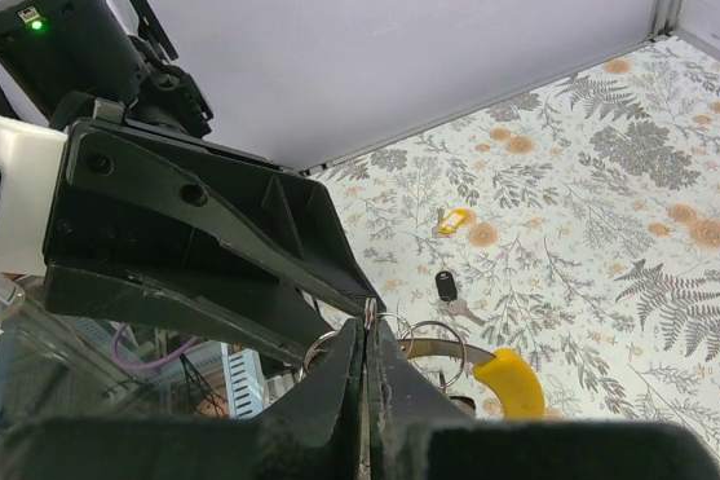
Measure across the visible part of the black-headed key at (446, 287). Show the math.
Real size ≈ 4.2 cm
Edges: (442, 270), (450, 302)
Size in pixels = sqrt((450 - 442)^2 + (302 - 270)^2) = 33 px
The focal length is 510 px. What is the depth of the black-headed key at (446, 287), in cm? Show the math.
Distance from the camera = focal length * real size / size in pixels = 510 * 4.2 / 33 = 64.9 cm
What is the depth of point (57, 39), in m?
0.22
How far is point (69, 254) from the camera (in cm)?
18.6
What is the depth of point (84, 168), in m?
0.17
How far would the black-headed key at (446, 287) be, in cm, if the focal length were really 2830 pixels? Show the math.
Distance from the camera = focal length * real size / size in pixels = 2830 * 4.2 / 33 = 360.2 cm
